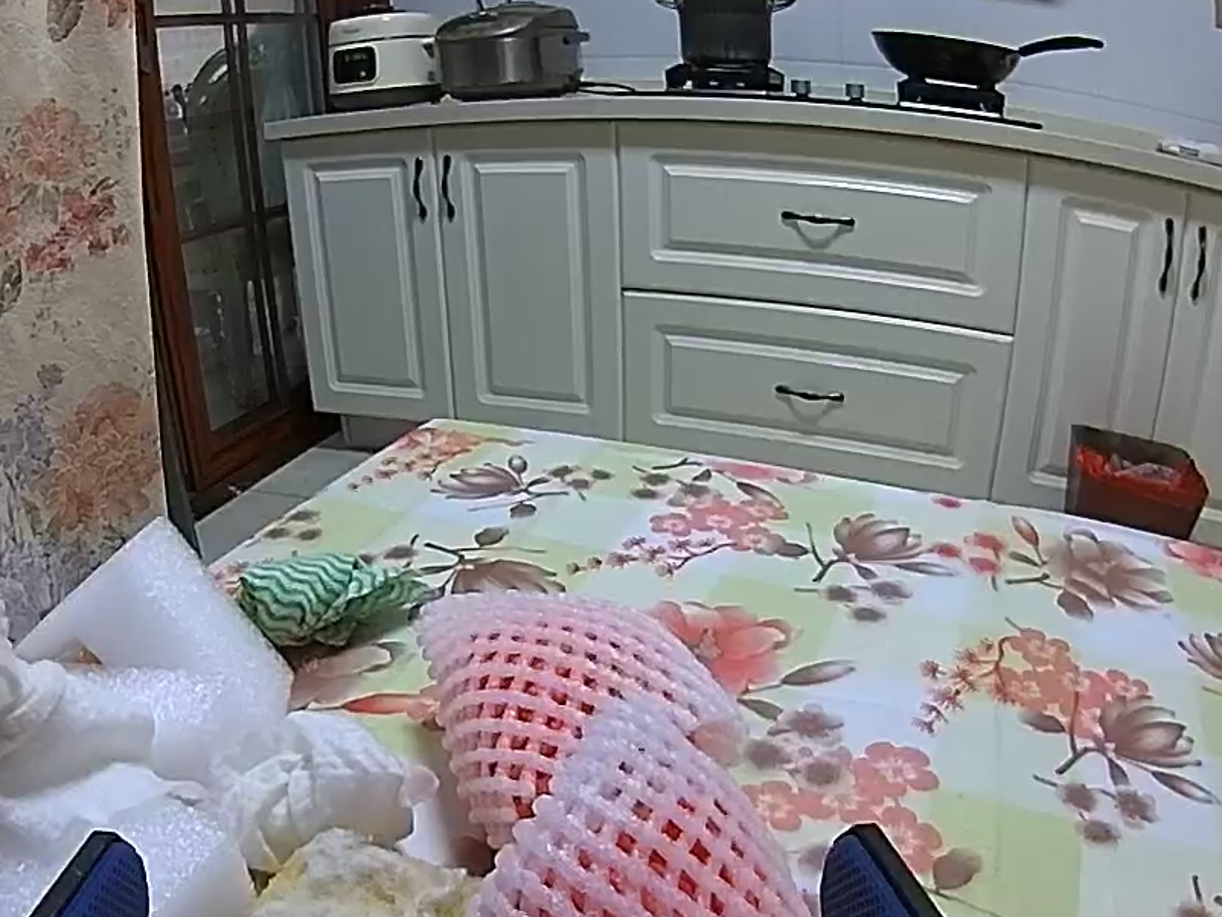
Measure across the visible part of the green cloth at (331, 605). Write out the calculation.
Real size ≈ 4.1 cm
Endpoints: (327, 553), (335, 649)
Size in the image = √((335 − 327)² + (649 − 553)²) = 96 px
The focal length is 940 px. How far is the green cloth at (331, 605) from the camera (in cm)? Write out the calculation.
Distance from the camera = focal length × real size ÷ size in the image = 940 × 4.1 ÷ 96 = 40.1 cm
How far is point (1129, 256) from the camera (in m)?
1.23
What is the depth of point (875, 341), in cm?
152.8
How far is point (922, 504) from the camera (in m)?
0.48
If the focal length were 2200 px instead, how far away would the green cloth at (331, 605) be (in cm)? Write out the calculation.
Distance from the camera = focal length × real size ÷ size in the image = 2200 × 4.1 ÷ 96 = 94.0 cm
